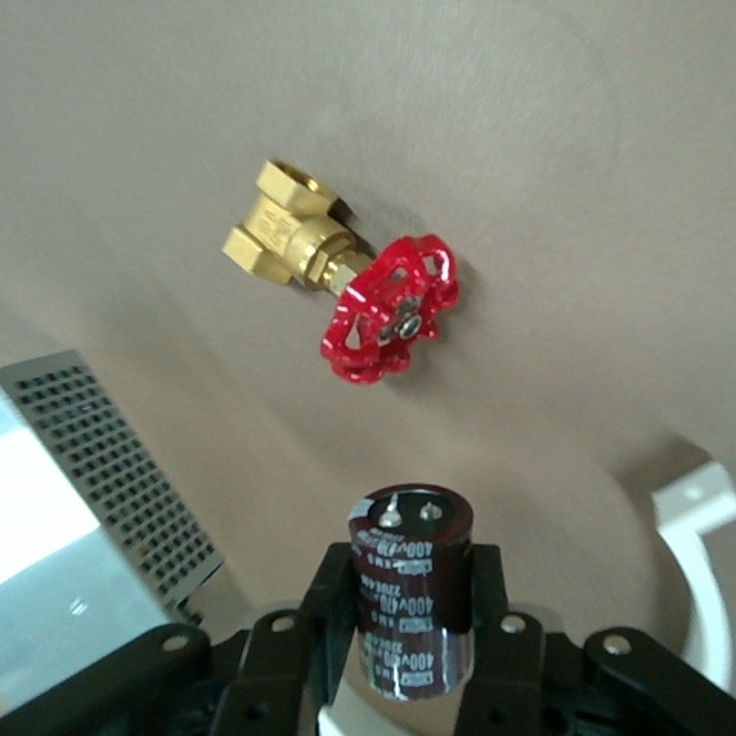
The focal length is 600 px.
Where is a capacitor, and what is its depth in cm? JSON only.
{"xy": [410, 584], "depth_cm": 13.8}
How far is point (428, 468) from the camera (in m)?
0.222
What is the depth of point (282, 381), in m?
0.225
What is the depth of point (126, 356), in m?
0.236
